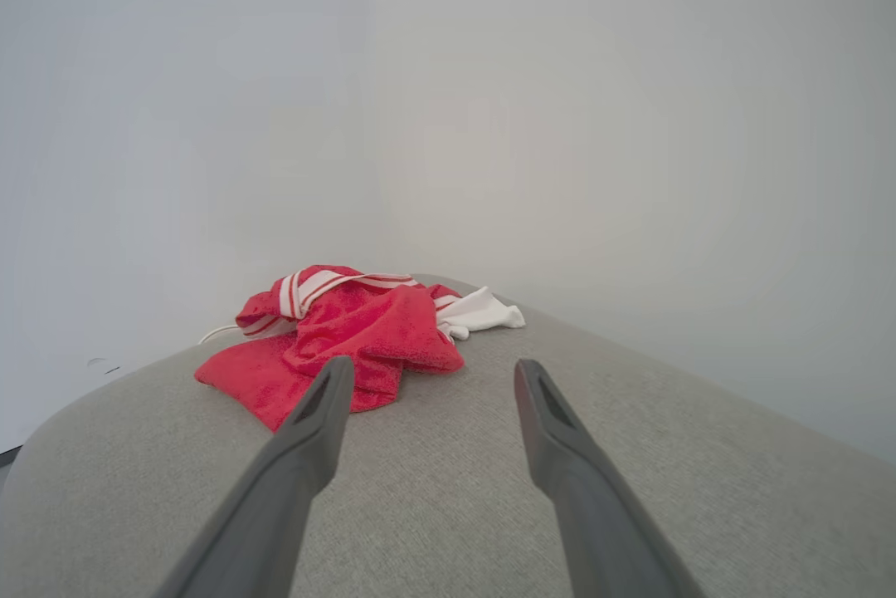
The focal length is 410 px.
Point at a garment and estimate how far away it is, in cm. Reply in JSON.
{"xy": [345, 332], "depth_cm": 33.7}
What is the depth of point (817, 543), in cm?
20.5
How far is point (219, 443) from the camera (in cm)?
30.4
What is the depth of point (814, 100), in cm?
33.8
